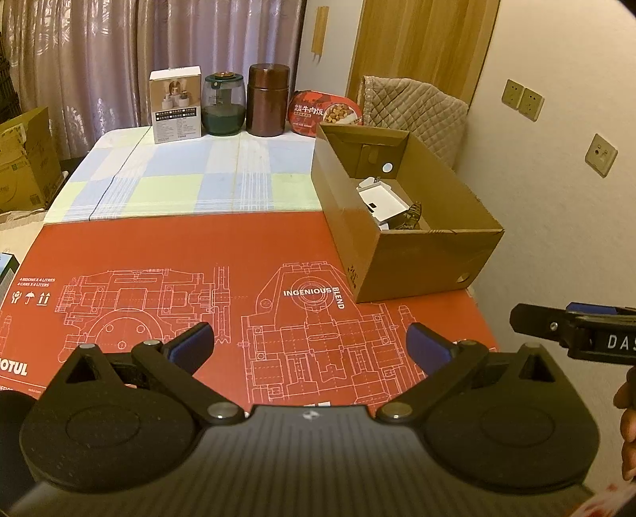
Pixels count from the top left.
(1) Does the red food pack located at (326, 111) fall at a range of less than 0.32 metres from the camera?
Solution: No.
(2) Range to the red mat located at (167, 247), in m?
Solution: 0.437 metres.
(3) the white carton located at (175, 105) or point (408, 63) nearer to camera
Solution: The white carton located at (175, 105).
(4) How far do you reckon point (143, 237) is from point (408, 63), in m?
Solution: 0.878 metres.
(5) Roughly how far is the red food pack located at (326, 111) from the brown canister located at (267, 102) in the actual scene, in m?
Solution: 0.160 metres.
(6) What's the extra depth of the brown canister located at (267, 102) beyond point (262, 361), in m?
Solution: 0.363 metres.
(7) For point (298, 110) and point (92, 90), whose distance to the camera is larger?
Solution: Point (92, 90).
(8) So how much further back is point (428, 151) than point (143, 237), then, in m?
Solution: 0.090 metres.
